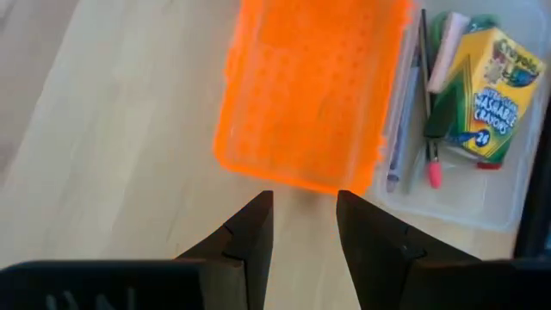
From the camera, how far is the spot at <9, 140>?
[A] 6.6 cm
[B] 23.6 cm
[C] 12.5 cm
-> B
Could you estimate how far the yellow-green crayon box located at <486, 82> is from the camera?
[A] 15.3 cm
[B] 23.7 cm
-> B
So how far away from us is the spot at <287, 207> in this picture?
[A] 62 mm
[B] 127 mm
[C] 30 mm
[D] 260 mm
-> D
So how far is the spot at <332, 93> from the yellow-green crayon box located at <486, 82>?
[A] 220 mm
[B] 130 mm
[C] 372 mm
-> B
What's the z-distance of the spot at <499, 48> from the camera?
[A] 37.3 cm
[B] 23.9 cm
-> B
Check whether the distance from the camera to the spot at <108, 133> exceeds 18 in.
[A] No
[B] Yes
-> A
